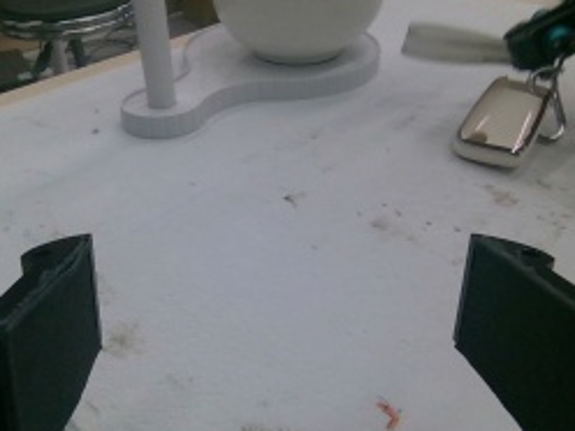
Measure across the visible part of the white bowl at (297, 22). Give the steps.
Physical span: about 11.1 cm
Edges: (223, 23), (369, 23)
Span in pixels = 369 - 223 = 146 px
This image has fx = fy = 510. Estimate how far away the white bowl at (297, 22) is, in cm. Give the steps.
Distance = focal length * physical span / span in pixels = 510 * 11.1 / 146 = 38.8 cm
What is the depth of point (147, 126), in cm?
34.6
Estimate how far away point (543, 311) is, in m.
0.08
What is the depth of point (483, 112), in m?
0.32
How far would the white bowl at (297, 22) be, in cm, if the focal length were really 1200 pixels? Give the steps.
Distance = focal length * physical span / span in pixels = 1200 * 11.1 / 146 = 91.2 cm
